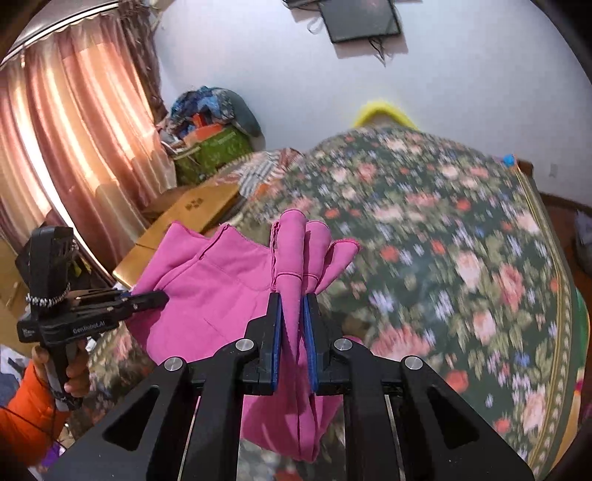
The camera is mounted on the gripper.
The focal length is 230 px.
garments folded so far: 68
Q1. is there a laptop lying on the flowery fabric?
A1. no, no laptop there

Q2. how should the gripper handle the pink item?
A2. Pinch a small fold of the fabric and lift slowly so it doesn't snag or stretch.

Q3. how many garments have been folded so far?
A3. 68 garments

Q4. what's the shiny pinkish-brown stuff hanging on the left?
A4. curtains

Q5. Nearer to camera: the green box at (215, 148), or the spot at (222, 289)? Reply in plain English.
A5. The nearer one is the spot at (222, 289).

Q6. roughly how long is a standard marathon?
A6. A marathon is about 42.2 km long.

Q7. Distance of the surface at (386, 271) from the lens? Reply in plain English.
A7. Around 253mm.

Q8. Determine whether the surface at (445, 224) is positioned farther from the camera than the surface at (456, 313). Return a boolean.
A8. true

